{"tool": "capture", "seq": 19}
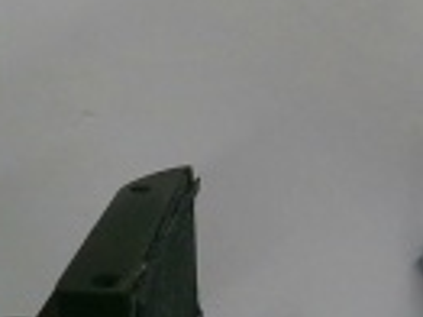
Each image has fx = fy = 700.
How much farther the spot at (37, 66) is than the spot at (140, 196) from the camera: 93 millimetres.
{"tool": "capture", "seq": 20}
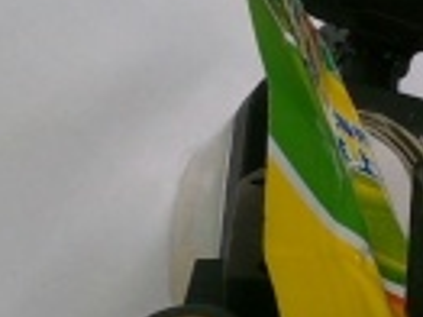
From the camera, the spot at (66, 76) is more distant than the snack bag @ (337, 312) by 185 millimetres.
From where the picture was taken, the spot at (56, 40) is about 271 millimetres away.
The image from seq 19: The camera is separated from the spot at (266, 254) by 178 millimetres.
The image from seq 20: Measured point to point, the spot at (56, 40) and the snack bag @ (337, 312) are 209 millimetres apart.
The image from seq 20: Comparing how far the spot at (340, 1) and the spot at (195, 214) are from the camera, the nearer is the spot at (340, 1).
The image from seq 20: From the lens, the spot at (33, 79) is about 265 millimetres away.
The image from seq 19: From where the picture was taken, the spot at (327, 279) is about 177 millimetres away.
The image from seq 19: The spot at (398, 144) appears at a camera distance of 205 millimetres.
